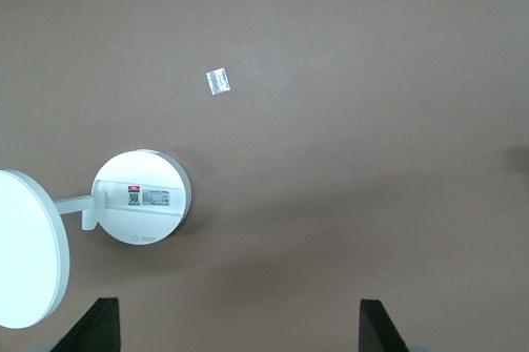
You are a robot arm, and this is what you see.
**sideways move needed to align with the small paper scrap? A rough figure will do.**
Left by 2 in

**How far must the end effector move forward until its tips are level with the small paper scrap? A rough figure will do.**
Approx. 15 in

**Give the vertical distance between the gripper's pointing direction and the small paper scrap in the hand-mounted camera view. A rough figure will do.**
Up by 5 in

